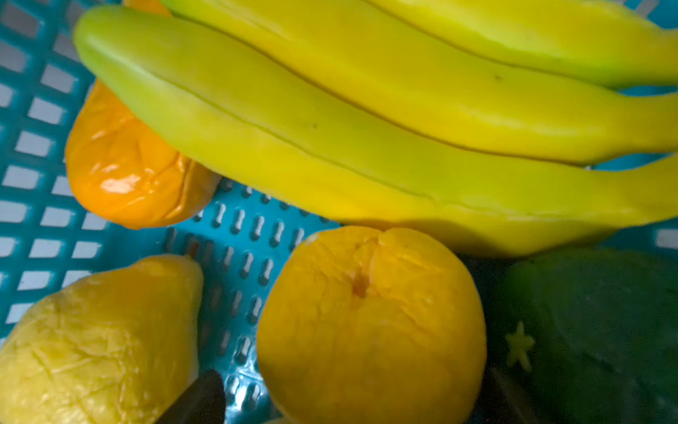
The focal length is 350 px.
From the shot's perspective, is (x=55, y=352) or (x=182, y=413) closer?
(x=182, y=413)

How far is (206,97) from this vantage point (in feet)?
0.286

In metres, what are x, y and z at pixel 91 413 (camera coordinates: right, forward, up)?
(-0.068, 0.102, -0.052)

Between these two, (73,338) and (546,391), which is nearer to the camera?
(546,391)

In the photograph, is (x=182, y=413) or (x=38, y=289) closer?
(x=182, y=413)

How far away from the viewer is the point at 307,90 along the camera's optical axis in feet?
0.324

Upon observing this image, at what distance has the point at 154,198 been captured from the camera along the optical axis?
0.378 feet

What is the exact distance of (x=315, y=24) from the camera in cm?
9.6

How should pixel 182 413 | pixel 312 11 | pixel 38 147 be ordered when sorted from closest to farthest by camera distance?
pixel 182 413 < pixel 312 11 < pixel 38 147

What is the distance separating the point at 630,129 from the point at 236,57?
0.362 feet

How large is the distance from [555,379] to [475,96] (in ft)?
0.246

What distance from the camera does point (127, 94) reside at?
87 millimetres

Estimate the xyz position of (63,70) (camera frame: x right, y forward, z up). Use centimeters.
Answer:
(-9.0, 11.6, 4.4)

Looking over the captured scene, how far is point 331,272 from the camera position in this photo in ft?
0.317

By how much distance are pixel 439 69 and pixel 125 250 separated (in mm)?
143

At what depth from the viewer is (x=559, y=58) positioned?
0.102 m

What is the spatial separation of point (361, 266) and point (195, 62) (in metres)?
0.065

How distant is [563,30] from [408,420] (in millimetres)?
113

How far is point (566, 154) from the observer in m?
0.102

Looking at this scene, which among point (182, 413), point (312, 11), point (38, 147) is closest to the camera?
point (182, 413)

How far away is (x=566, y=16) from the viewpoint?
100 millimetres

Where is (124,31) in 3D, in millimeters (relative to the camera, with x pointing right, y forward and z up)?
(-50, 81, 40)

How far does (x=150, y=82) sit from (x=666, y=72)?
0.135 meters
